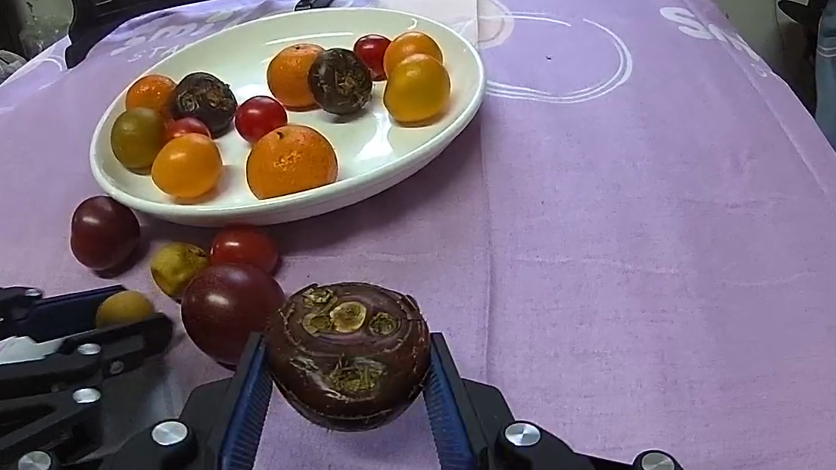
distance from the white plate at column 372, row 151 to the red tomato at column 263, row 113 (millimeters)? 68
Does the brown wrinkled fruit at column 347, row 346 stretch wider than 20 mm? yep
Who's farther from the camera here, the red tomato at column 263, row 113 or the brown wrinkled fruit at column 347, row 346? red tomato
